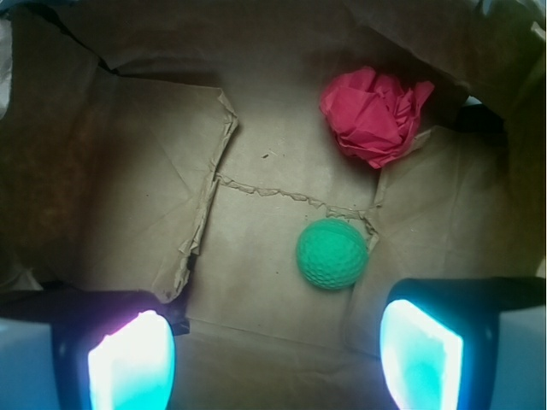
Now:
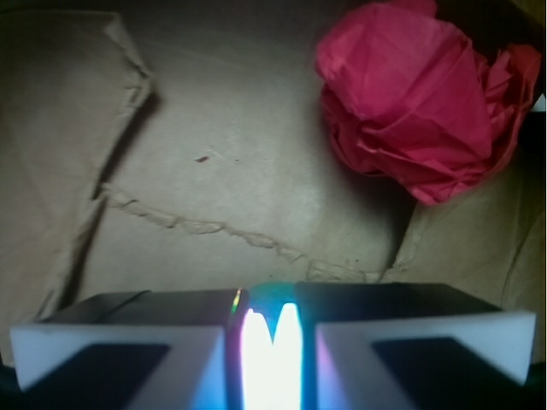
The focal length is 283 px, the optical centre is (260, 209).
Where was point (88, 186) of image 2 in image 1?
[211, 174]
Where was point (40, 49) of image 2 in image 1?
[173, 103]
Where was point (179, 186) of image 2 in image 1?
[255, 171]
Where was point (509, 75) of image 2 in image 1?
[409, 103]
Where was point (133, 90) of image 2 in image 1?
[229, 124]
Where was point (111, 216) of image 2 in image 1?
[221, 189]
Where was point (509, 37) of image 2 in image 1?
[421, 76]
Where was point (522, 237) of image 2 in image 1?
[459, 185]
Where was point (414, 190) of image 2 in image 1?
[370, 162]
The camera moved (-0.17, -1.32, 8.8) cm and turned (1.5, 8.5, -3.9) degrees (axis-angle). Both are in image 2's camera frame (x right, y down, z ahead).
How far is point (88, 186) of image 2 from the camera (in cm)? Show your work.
Same point in image 1: (211, 174)
Lens distortion: small
Corrected for the turn = (211, 174) rotated by (-1.5, -8.5, 3.9) degrees = (169, 176)
Disparity in x = 169 - 88 = 81 px
Pixels from centre = 169 - 260 = -91 px
Depth = (focal length * move right - pixels from centre * move ahead) / disparity = (283 * (-0.17) - (-91) * 8.8) / 81 = (-48.11 - (-800.8)) / 81 = 752.69 / 81 = 9.3 cm
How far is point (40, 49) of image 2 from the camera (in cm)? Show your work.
Same point in image 1: (173, 103)
Lens distortion: too large to triangulate
Estimated depth ≈ 9.3 cm
